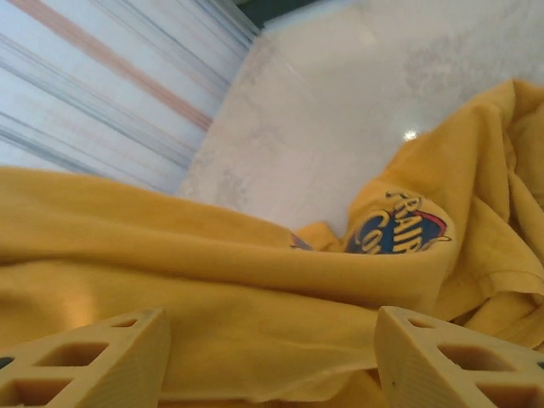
Say the depth of the cloth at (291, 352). [centimeters] Say it as you would aloud. Answer: Twelve centimetres
Distance and direction, both horizontal and vertical, from the gripper's aim to the cloth in centimeters? Say it as you would aloud. Answer: One centimetre right, three centimetres down
